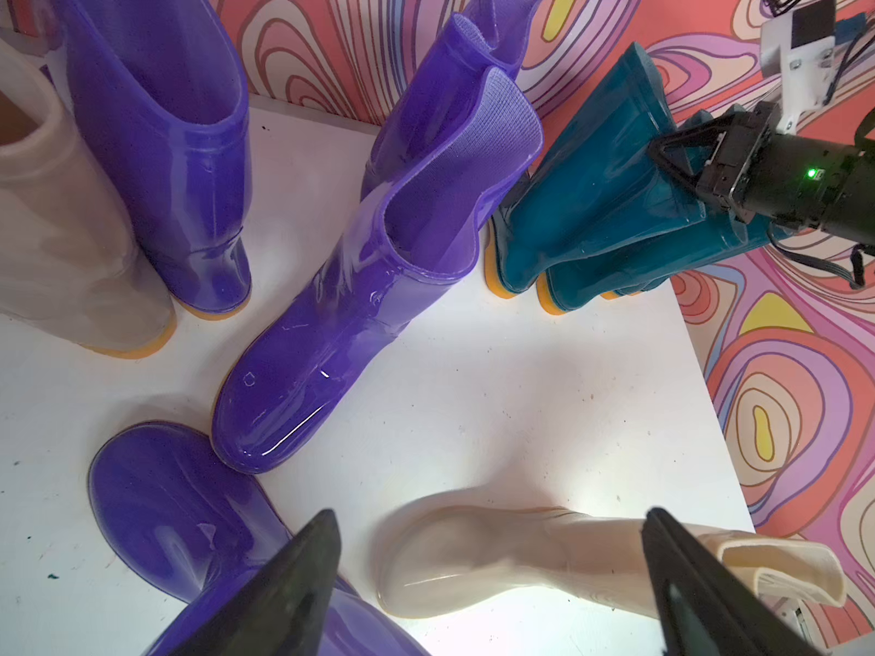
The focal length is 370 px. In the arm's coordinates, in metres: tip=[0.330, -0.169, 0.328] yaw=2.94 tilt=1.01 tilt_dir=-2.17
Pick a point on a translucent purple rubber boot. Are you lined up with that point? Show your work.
Translucent purple rubber boot: pixel (188, 162)
Spot straight below the gripper: (313, 512)
Gap right in the image ≈ -0.105 m
Gap up in the image ≈ 0.128 m
Image right, in the arm's axes = (cos(yaw), sin(yaw)) = (cos(2.94), sin(2.94)) = (-0.980, 0.200)
Image up, in the arm's axes = (-sin(yaw), cos(yaw)) = (-0.200, -0.980)
Move = gap right × image right + gap up × image up = -0.105 × (-0.980, 0.200) + 0.128 × (-0.200, -0.980) = (0.077, -0.146) m
New position = tip + move = (0.330, -0.169) + (0.077, -0.146) = (0.407, -0.315) m
Length of the move = √(0.077² + (-0.146)²) = 0.165 m
Lined up (within 0.02 m)? 0.165 ≥ 0.02, so no
